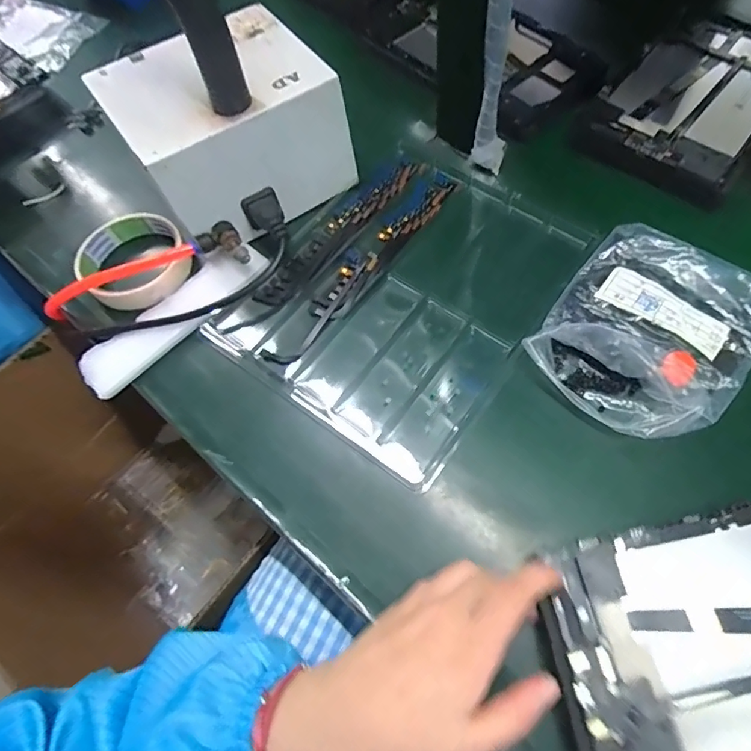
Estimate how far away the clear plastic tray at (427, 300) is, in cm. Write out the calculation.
Endpoints: (499, 182), (323, 425)
Actual size ≈ 25.0 cm
Size in the image = sqrt((499 - 323)^2 + (425 - 182)^2) = 300 px
Focal length ≈ 480 px
Depth = focal length * actual size / size in the image = 480 * 25.0 / 300 = 40.0 cm
